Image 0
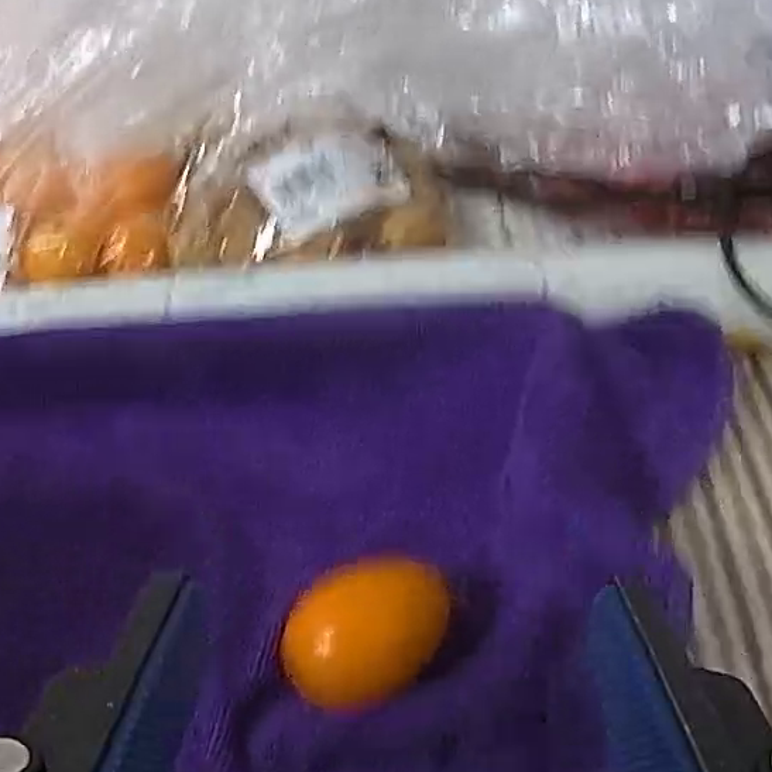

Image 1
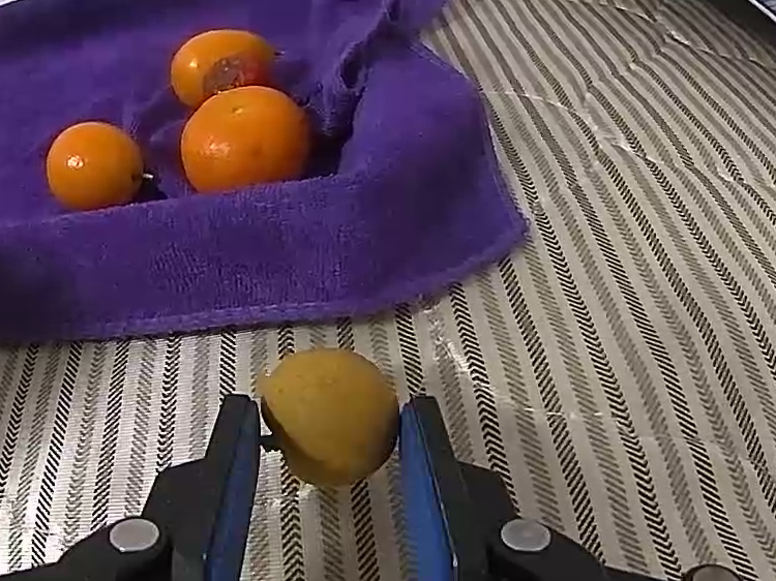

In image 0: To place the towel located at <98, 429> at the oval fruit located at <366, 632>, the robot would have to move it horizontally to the right in the image.
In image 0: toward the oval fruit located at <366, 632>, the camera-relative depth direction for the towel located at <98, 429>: closer
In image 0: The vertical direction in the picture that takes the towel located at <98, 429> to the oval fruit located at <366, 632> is down.
